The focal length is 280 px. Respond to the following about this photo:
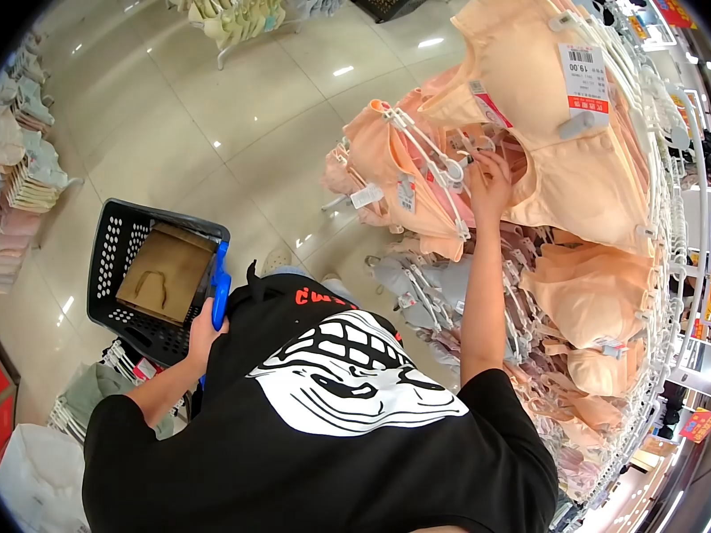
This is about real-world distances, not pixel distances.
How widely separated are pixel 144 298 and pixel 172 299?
10.9 centimetres

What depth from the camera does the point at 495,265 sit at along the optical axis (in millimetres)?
368

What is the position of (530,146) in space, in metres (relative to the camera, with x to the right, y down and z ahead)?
(0.215, -0.155, 0.268)

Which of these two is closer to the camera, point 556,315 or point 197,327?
point 197,327

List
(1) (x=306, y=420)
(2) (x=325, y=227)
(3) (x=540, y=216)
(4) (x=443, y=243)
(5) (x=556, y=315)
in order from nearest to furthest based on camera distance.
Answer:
1. (1) (x=306, y=420)
2. (3) (x=540, y=216)
3. (5) (x=556, y=315)
4. (4) (x=443, y=243)
5. (2) (x=325, y=227)

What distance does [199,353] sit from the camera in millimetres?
338

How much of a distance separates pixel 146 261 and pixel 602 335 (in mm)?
1319

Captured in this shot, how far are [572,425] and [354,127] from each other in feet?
2.709

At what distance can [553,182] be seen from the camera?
268 mm

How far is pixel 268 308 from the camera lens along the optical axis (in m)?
0.362

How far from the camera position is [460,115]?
1.030 ft

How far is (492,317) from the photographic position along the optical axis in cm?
36.0

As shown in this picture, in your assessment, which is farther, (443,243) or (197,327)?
(443,243)

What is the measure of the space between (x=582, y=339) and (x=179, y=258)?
3.874 feet

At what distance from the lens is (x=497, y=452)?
17.3 centimetres

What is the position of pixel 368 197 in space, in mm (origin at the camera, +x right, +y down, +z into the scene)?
(30, -161, 634)

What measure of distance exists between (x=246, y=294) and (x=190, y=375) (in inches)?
6.14

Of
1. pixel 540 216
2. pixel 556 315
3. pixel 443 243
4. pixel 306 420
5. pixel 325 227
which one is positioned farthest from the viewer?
pixel 325 227

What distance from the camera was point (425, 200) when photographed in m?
0.501

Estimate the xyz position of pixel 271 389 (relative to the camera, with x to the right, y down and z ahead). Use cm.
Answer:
(-6.3, 9.0, 18.2)

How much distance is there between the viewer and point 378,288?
146.5 cm

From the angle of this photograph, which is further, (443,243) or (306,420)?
(443,243)

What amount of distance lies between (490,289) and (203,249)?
98.1 cm
